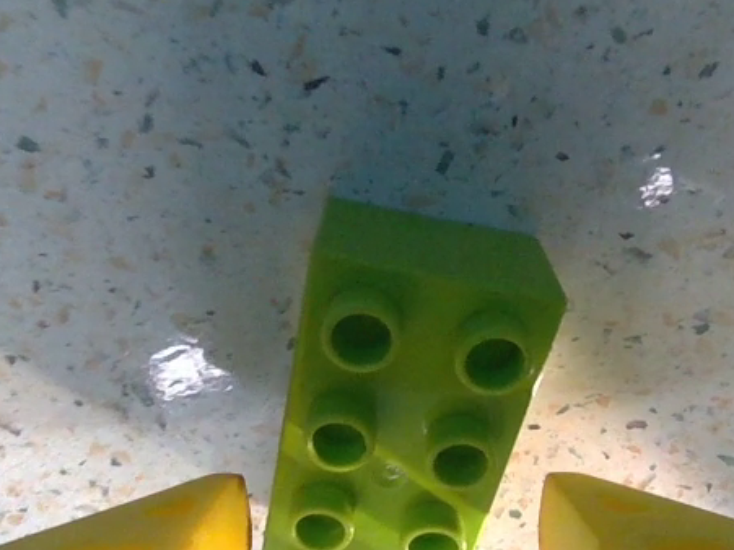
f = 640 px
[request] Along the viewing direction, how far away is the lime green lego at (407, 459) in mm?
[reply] 86
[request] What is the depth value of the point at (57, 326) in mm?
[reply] 102
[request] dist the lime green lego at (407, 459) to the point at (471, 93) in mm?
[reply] 50
